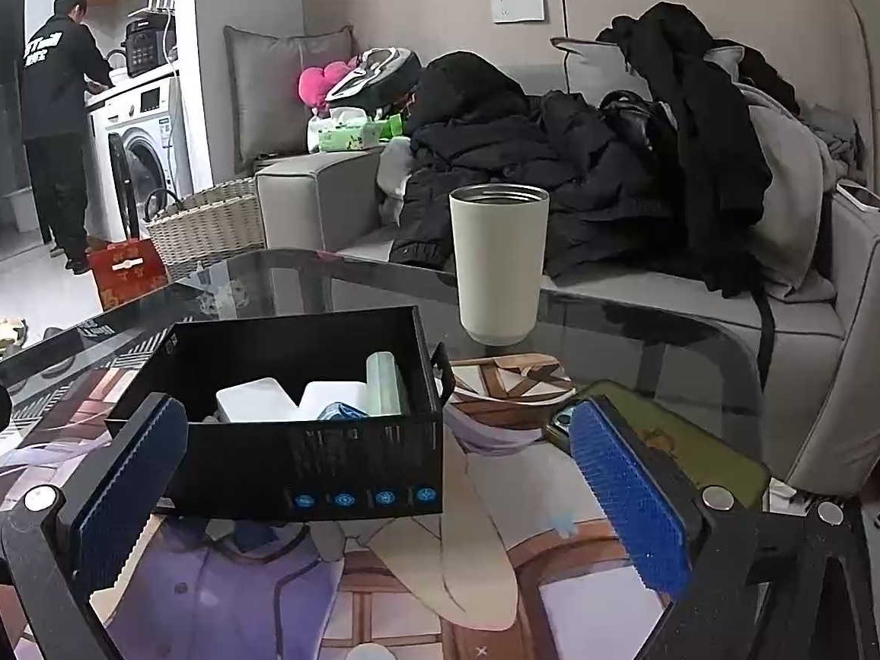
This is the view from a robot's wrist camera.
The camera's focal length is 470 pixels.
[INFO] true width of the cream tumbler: 7.2 centimetres
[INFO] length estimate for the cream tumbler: 14.3 centimetres
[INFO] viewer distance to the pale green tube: 26.1 centimetres
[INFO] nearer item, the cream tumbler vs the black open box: the black open box
